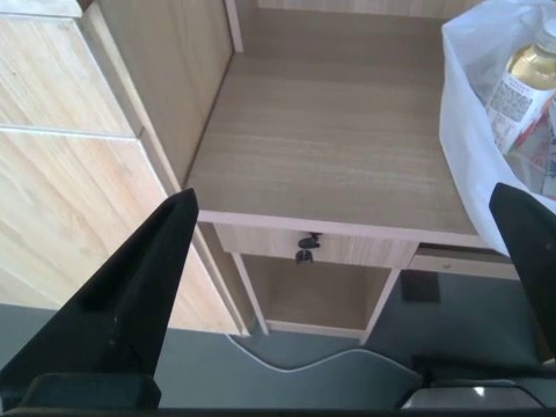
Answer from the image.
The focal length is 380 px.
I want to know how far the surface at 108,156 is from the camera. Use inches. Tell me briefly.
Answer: 16.9 inches, roughly.
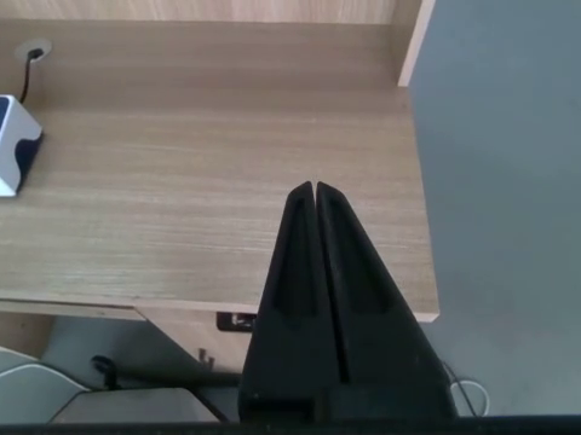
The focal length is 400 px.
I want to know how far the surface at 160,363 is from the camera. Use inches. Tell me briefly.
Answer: 39.8 inches, roughly.
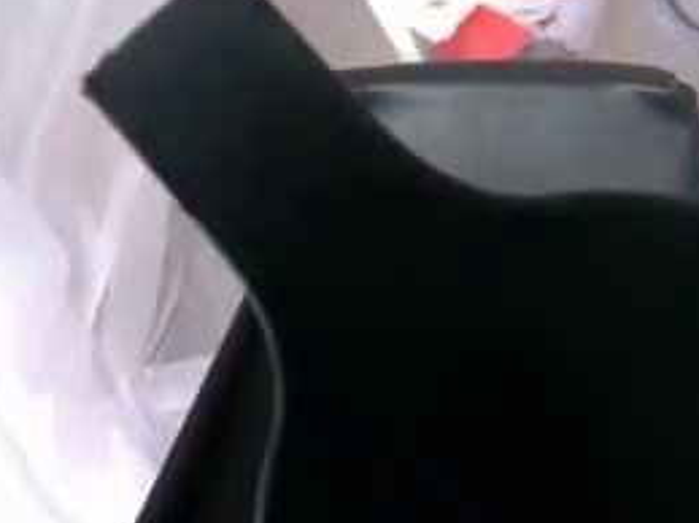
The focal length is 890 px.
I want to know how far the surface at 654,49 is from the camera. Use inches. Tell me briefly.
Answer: 9.6 inches, roughly.
